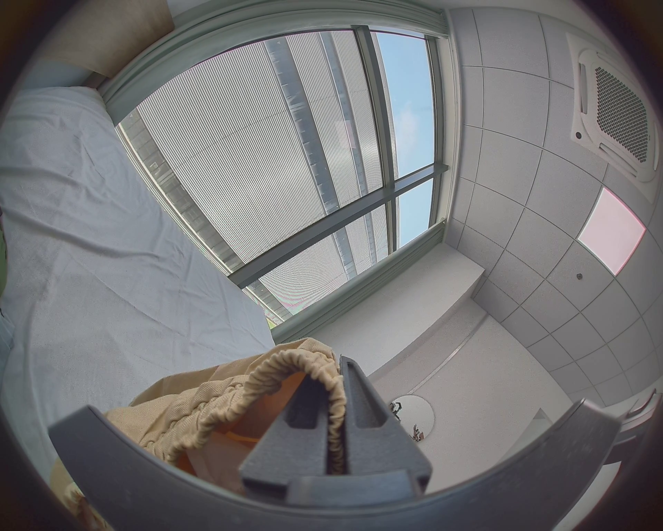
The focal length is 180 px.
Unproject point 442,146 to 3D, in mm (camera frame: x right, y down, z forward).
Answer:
(1302, -1400, 1632)

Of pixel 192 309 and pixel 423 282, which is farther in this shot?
pixel 423 282

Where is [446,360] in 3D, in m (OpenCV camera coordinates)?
(1.590, 1.305, 2.014)

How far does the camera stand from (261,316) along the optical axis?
1410mm

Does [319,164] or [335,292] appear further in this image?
[335,292]

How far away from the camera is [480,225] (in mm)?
1740

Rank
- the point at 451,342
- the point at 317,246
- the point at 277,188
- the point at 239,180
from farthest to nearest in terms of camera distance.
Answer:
the point at 451,342, the point at 317,246, the point at 277,188, the point at 239,180

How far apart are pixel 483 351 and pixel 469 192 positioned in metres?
2.161

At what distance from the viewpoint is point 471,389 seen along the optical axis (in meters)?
1.653

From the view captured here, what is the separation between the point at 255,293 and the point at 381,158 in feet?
5.390

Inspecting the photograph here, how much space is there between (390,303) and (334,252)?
100.2cm

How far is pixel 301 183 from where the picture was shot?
124.4cm

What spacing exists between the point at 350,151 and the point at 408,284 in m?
1.721

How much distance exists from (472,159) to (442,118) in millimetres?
550

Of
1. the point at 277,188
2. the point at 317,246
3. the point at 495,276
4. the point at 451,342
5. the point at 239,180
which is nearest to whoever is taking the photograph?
the point at 239,180

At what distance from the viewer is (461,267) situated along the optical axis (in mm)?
2155

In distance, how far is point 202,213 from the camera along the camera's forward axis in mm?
981

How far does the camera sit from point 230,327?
2.774 ft

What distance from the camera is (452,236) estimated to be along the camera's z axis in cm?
226.1

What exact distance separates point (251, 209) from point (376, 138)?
1.175 metres

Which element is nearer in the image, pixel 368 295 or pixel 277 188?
pixel 277 188

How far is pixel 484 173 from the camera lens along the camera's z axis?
1345 mm

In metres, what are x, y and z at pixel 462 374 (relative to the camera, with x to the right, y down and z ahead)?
(1.777, 1.461, 1.831)
